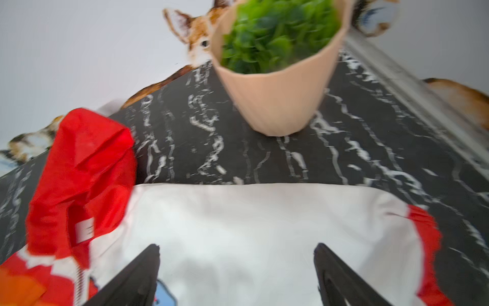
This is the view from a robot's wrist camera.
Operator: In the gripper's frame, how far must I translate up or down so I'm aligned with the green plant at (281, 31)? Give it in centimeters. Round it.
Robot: 11 centimeters up.
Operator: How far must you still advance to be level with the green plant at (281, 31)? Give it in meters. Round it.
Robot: 0.14 meters.
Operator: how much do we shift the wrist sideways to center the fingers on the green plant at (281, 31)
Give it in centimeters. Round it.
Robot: 4 centimeters to the right.
